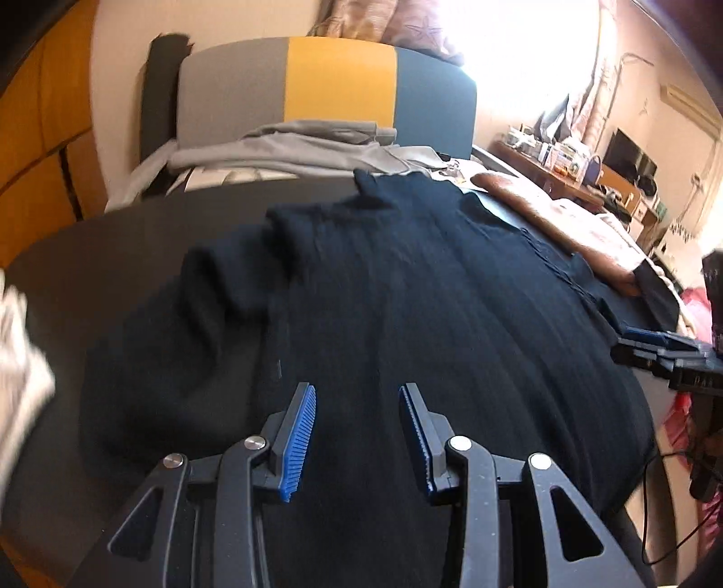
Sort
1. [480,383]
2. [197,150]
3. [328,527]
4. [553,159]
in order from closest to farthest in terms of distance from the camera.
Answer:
[328,527] < [480,383] < [197,150] < [553,159]

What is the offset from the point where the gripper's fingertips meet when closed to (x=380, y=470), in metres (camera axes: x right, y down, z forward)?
(0.015, 0.052, 0.009)

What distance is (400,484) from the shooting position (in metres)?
0.134

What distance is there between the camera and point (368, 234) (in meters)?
0.294

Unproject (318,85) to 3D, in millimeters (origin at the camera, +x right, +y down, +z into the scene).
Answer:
(-117, -741, 667)

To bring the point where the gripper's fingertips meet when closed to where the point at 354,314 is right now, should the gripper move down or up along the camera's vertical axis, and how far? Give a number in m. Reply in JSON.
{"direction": "up", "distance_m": 0.035}

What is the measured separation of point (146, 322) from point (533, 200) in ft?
2.126

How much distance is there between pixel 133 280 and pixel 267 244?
16.4 cm

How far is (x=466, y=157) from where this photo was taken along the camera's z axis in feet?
3.087

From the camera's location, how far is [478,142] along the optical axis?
46.38 inches

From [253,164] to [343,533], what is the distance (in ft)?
2.477

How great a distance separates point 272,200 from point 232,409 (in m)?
0.306

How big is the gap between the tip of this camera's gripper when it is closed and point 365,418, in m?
0.041

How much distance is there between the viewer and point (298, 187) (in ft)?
1.319

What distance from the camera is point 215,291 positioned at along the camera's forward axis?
0.205 metres

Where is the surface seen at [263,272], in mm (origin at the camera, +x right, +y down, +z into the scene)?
(-79, -38, 232)

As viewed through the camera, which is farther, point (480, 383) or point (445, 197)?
point (445, 197)

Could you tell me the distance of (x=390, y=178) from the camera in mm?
439

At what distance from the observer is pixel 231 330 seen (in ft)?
0.641

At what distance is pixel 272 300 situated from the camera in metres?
0.212

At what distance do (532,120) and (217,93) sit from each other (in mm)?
1639

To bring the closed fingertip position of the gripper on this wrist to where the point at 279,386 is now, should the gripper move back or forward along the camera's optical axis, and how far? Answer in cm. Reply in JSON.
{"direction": "forward", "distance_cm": 3.8}

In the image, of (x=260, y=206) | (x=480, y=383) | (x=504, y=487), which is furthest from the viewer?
(x=260, y=206)

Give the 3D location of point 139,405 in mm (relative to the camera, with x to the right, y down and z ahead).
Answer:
(-155, 65, 148)

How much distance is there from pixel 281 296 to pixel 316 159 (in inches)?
22.79

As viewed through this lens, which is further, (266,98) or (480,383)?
(266,98)

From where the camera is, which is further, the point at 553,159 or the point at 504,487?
the point at 553,159
